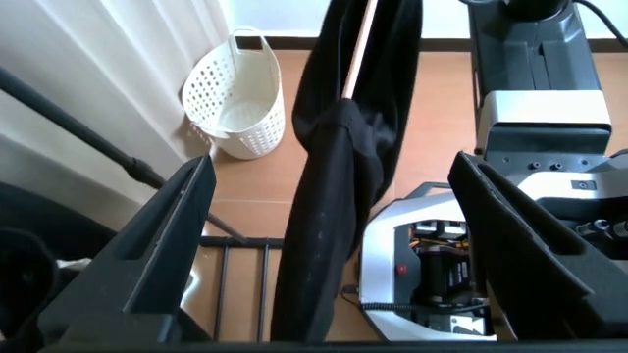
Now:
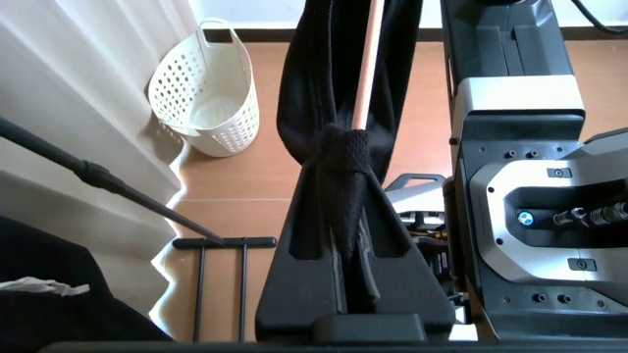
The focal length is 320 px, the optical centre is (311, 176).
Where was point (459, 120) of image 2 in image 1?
[484, 131]
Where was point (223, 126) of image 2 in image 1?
[250, 130]
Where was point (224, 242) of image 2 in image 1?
[247, 242]
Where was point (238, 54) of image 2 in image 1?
[268, 61]
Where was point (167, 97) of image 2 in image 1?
[198, 100]
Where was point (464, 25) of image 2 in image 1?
[492, 41]
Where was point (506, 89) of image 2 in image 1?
[532, 103]
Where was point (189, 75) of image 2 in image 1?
[220, 79]
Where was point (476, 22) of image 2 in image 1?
[504, 37]
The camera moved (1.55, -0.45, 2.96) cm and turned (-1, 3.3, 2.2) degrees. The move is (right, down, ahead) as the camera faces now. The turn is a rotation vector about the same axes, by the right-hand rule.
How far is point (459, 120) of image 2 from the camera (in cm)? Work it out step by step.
In image 1: (484, 131)
Lens distortion: small
Corrected for the turn = (484, 131) rotated by (1, -3.3, -2.2) degrees = (459, 121)
Disparity in y = 121 - 120 = 1 px, too small to triangulate
Estimated depth ~ 42.6 cm
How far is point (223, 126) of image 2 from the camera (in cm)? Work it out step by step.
In image 1: (250, 130)
Lens distortion: small
Corrected for the turn = (250, 130) rotated by (1, -3.3, -2.2) degrees = (229, 126)
Disparity in x = 229 - 223 = 6 px, too small to triangulate
Estimated depth ~ 113.7 cm
